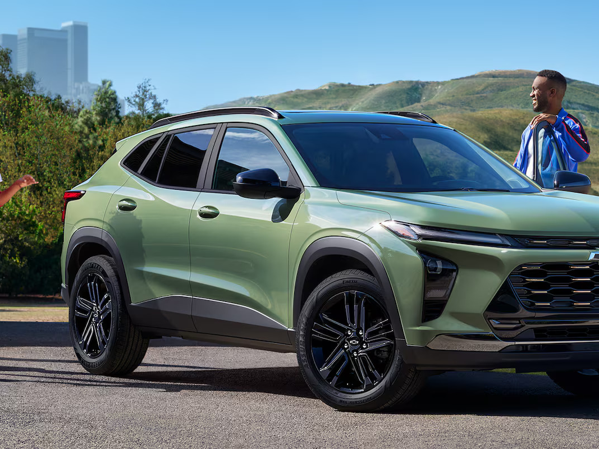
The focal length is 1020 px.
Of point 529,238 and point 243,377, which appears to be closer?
point 529,238

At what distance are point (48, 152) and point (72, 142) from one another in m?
1.60

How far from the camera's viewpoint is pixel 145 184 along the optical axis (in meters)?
7.54

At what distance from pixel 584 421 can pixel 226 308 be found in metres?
2.34

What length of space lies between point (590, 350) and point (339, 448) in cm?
151

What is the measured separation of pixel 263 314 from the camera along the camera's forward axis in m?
6.30

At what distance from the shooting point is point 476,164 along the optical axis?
6.80 metres

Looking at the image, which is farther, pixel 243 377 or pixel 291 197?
pixel 243 377

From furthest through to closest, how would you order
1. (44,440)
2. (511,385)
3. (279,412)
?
(511,385) → (279,412) → (44,440)

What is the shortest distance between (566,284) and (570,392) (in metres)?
1.83

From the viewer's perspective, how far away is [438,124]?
7.35 metres

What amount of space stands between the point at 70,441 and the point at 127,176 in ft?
10.4

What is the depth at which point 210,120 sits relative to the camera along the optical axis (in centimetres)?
729

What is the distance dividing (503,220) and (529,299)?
0.43 metres

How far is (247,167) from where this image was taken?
6.74 metres

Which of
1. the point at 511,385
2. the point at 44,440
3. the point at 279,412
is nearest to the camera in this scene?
the point at 44,440

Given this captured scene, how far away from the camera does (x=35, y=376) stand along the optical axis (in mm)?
7621

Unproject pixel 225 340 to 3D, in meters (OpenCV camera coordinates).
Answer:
(-0.48, 0.76, 6.68)

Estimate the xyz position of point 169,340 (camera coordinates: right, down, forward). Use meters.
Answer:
(-1.40, 1.25, 11.10)

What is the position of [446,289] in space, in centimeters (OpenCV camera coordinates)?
(76, 34, 526)

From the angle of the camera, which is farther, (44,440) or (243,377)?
(243,377)

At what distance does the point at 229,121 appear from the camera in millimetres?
7093

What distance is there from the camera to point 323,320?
581cm
